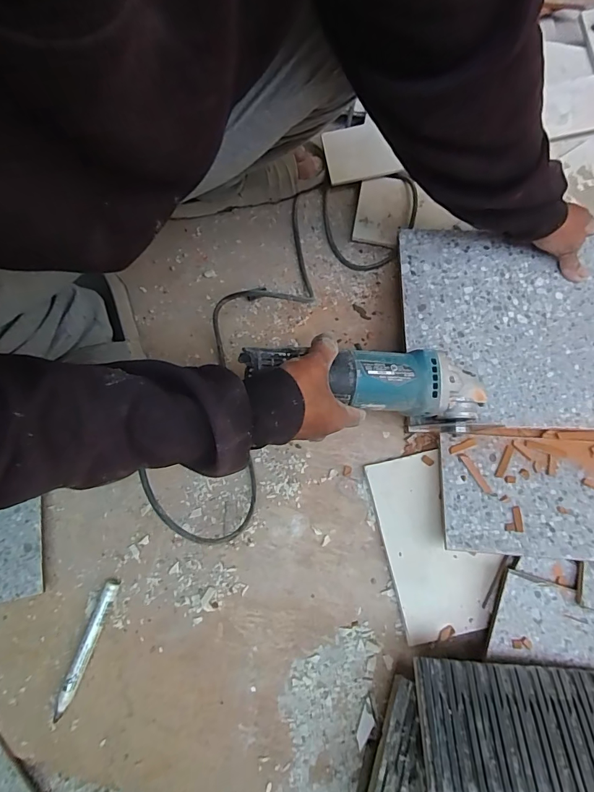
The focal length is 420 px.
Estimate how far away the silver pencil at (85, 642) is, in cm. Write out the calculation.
Edges: (114, 578), (55, 722)
Real size parallel to the image plane ≈ 16.5 cm
Size in the image = √((114 − 55)² + (722 − 578)²) = 156 px
Depth = focal length × real size / size in the image = 420 × 16.5 / 156 = 44.4 cm
